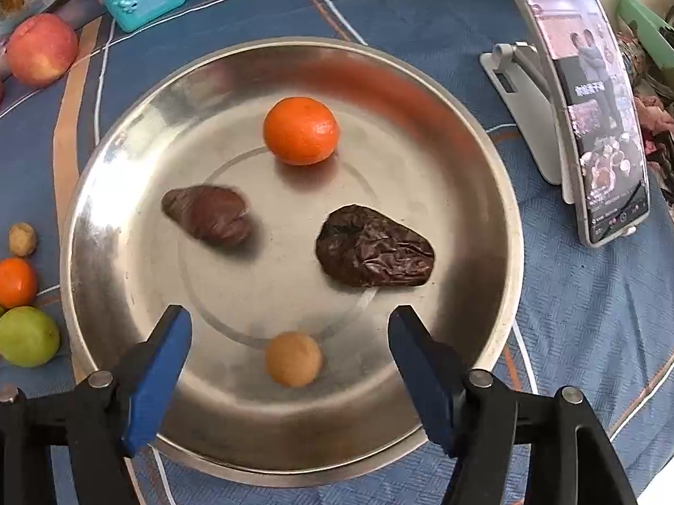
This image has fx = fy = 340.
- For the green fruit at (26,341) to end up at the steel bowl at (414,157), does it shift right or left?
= right
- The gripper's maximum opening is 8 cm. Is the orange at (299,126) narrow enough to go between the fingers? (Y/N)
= Y.
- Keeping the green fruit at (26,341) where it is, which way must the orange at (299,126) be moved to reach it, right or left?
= left
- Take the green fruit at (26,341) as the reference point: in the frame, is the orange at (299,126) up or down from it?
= up
